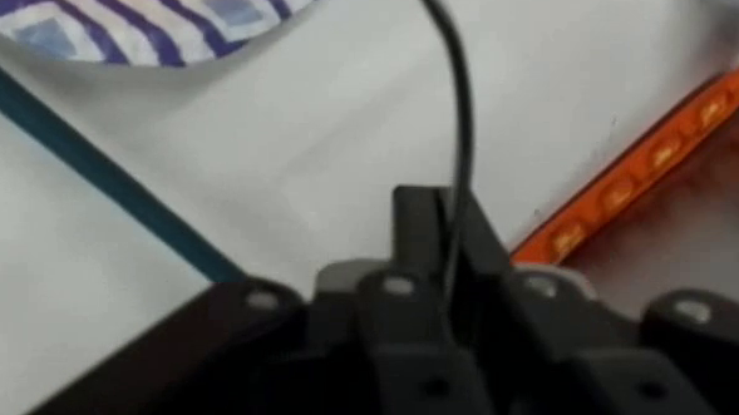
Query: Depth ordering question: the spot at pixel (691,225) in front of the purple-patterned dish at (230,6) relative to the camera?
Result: no
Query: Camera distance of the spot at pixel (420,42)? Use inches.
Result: ~12.2 inches
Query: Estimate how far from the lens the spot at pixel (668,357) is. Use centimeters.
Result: ~12.1 centimeters
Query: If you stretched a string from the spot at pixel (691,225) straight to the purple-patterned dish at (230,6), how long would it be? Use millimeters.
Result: ~224 millimeters
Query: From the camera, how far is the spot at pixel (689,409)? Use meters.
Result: ~0.100 meters
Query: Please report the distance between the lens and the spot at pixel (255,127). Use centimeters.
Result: ~28.5 centimeters
